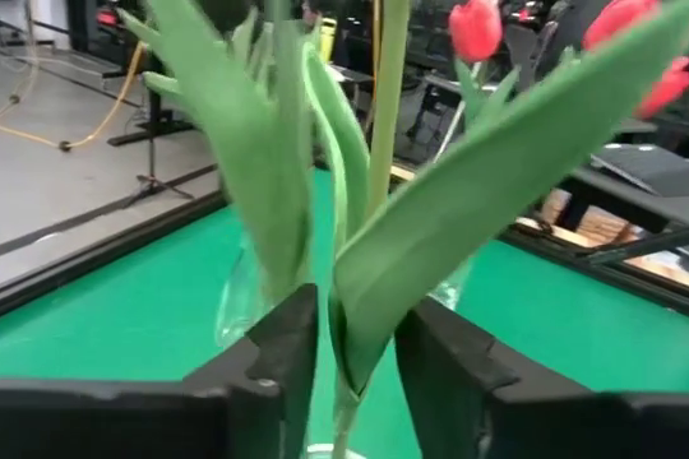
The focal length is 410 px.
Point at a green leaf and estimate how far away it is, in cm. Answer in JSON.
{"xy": [511, 160], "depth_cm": 6.7}
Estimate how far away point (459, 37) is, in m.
0.324
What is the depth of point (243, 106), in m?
0.107
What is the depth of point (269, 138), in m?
0.110
